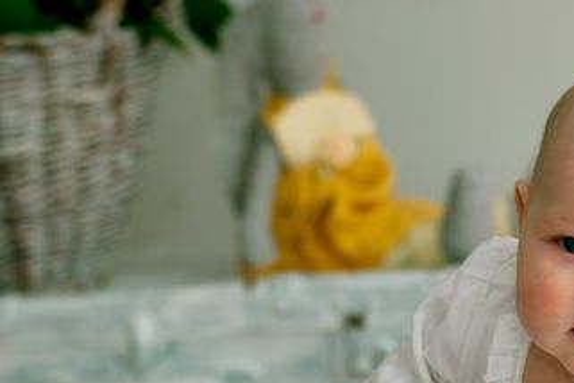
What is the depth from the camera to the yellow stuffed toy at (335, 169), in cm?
187.6
